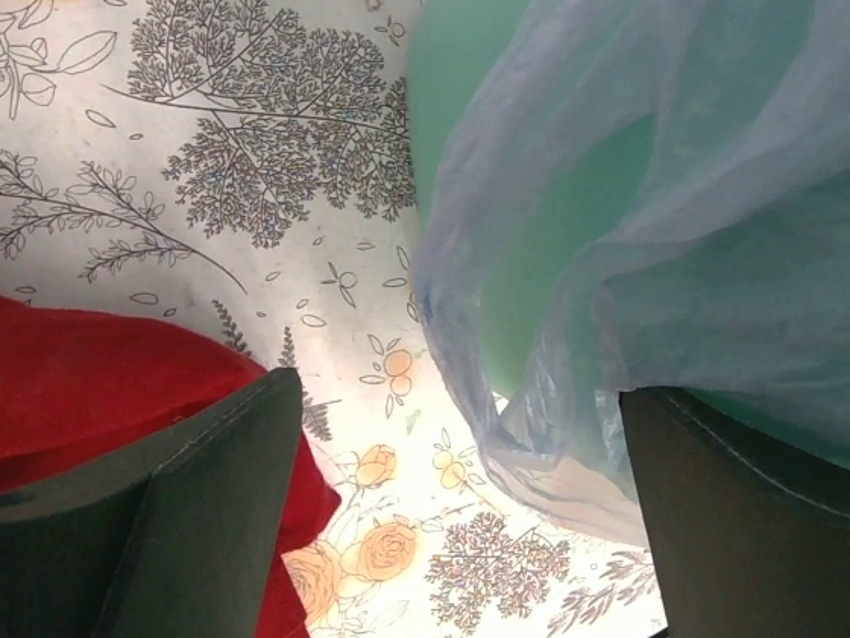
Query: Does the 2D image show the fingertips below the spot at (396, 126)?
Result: Yes.
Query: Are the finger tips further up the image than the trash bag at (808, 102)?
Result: No.
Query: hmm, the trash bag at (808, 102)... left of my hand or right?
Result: Right.
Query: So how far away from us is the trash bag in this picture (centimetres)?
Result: 10.6 cm.
